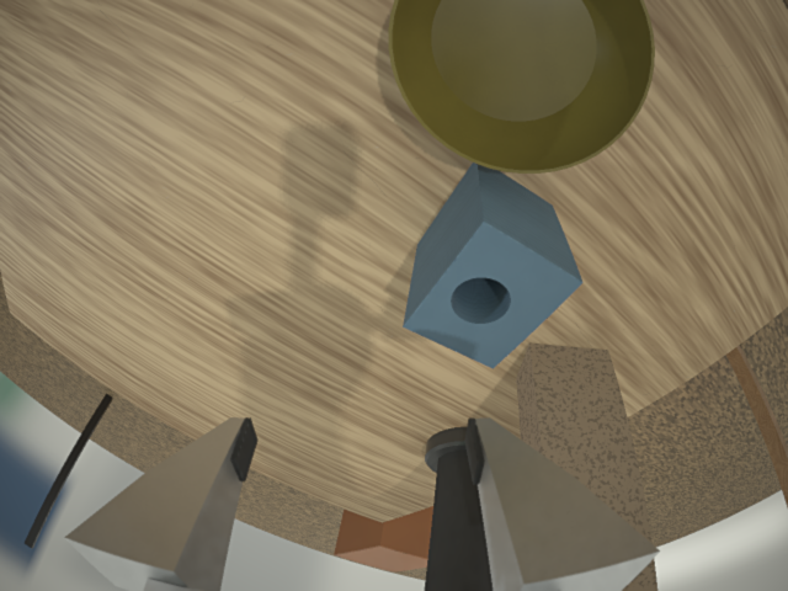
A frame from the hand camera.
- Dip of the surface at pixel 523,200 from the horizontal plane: 90°
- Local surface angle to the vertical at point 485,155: 8°
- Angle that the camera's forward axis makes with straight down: 40°
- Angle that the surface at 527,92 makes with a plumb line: 90°
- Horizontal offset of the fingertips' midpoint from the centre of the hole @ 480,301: 1.7 inches
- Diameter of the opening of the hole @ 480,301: 1.1 inches
